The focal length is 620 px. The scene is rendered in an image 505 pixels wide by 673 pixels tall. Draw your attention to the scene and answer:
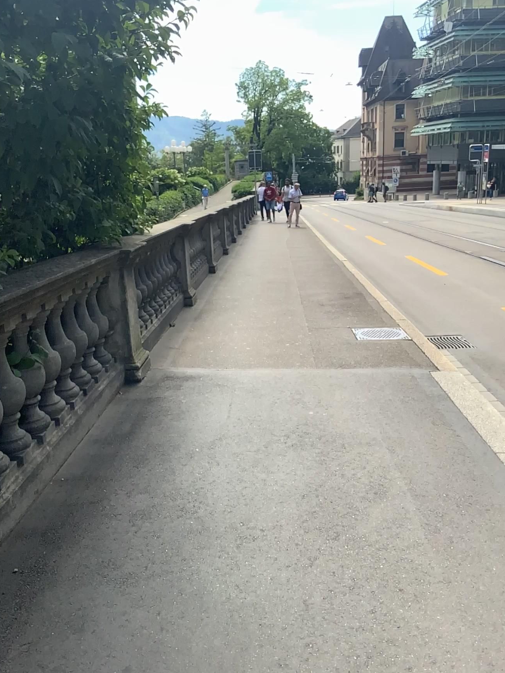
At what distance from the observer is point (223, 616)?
2196 millimetres

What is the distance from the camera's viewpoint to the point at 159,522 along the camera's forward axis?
110 inches

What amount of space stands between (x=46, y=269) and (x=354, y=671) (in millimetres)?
2339

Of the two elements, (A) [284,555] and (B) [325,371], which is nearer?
(A) [284,555]

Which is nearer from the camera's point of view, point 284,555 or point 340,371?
point 284,555

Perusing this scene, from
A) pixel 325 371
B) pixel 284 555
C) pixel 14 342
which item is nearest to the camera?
pixel 284 555

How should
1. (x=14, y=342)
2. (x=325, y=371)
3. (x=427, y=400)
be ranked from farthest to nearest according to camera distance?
(x=325, y=371) > (x=427, y=400) > (x=14, y=342)

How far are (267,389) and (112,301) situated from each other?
1.29 m

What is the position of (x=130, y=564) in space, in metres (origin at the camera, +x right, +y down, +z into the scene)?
(-0.49, 0.91, 2.49)

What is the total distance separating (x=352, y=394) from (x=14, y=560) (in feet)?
8.54

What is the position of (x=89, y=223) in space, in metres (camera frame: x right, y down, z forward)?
(-1.10, -0.77, 4.16)

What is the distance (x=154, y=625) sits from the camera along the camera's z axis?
2149 mm

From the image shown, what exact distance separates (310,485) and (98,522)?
1.06 metres

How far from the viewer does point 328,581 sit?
2.39 meters

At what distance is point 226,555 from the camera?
8.39 feet

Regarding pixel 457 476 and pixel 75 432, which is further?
pixel 75 432

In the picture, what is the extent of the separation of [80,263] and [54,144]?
933mm

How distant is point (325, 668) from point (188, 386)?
2833 millimetres

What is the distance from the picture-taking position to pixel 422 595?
7.56ft

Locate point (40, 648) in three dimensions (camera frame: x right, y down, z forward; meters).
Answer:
(-0.70, 1.03, 2.04)

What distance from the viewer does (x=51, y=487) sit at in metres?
3.05

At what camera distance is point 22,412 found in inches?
117

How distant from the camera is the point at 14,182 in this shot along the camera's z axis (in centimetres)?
281
